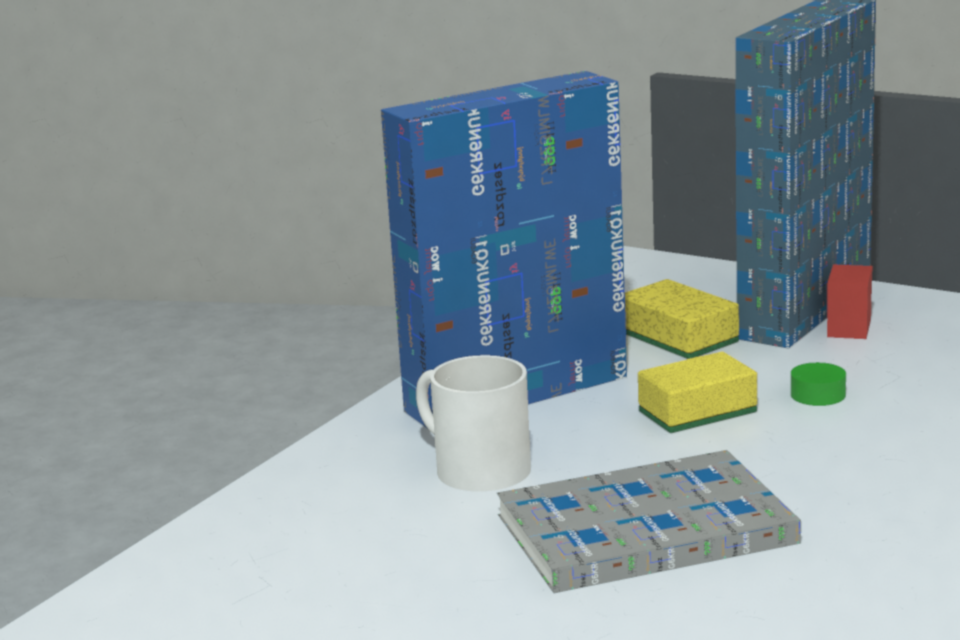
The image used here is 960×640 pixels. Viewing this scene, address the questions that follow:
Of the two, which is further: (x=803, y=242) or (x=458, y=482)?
(x=803, y=242)

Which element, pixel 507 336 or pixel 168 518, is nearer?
pixel 507 336

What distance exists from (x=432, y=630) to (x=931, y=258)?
944mm

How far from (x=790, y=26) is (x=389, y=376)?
2310mm

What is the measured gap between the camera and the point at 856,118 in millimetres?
1829

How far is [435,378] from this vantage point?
1.540 m

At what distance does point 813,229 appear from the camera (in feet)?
5.847

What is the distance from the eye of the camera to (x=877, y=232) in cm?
206.6

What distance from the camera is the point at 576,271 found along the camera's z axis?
1.670m

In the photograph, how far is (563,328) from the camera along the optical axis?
1681 millimetres

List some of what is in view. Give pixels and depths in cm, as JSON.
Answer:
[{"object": "mug", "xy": [478, 421], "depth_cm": 150.3}, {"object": "book", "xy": [646, 520], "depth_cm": 141.7}]

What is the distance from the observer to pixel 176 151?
170.39 inches

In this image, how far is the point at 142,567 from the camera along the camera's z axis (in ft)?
4.704

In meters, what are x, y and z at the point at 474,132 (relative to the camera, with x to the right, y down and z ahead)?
(-0.005, -0.161, 1.575)

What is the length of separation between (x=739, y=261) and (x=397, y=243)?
361 mm

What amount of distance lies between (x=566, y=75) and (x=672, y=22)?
2372 millimetres

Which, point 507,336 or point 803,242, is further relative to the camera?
point 803,242

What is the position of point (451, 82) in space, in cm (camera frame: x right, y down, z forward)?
(-6.4, -53.3, 412.5)
